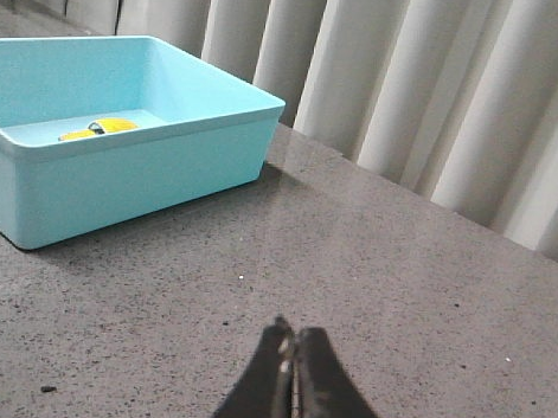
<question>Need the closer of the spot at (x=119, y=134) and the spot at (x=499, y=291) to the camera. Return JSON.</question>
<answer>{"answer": "spot at (x=119, y=134)"}</answer>
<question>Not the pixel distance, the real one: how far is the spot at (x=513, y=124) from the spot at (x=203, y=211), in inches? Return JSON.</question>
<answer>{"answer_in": 15.2}</answer>
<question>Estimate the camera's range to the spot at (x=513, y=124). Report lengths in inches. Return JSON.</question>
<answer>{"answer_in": 27.3}</answer>
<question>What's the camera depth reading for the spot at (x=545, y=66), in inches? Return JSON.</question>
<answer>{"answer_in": 25.9}</answer>
